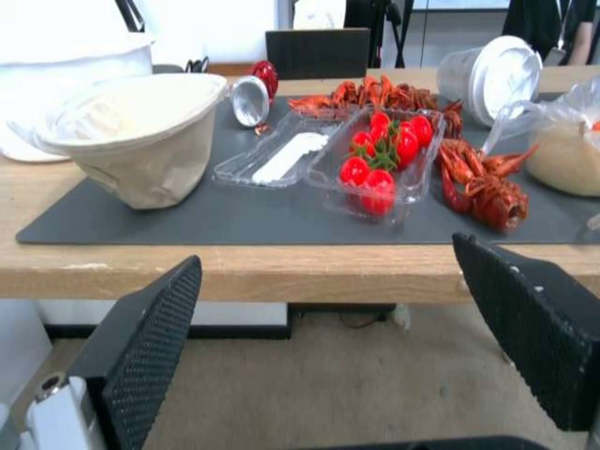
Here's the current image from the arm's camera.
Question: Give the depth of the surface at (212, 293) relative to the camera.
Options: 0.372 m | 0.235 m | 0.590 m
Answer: 0.235 m

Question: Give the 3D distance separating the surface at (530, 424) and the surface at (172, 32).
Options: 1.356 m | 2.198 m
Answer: 1.356 m

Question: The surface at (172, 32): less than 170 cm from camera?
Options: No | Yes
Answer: Yes

